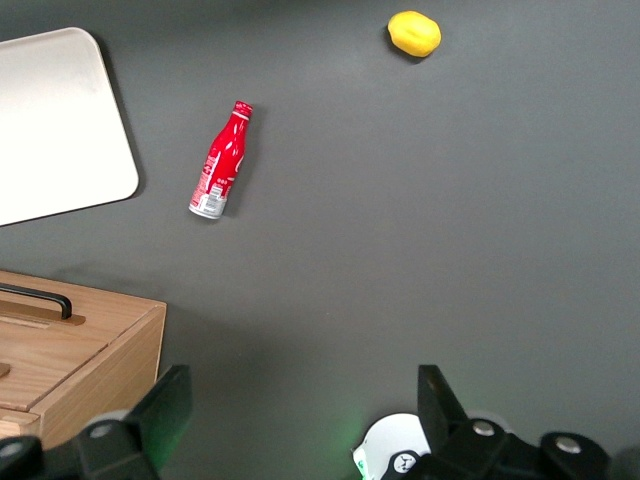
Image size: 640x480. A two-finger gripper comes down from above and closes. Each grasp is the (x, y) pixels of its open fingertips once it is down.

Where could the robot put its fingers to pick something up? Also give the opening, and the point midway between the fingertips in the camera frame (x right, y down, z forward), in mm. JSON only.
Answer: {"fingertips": [[204, 152], [245, 169]], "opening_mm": 71, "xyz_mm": [-161, -130, 625]}

